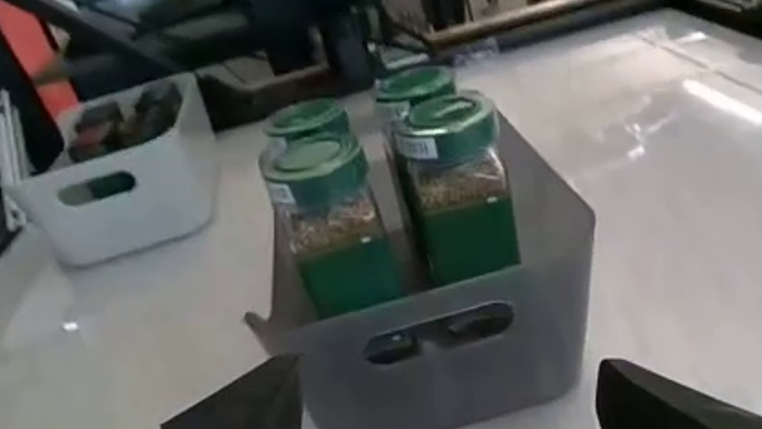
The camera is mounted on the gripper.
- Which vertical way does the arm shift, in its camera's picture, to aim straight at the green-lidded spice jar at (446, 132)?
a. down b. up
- b. up
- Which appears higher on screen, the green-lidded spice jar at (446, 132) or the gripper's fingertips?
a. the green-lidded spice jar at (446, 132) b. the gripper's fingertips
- a. the green-lidded spice jar at (446, 132)
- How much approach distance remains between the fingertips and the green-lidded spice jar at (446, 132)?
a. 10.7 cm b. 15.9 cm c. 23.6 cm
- b. 15.9 cm
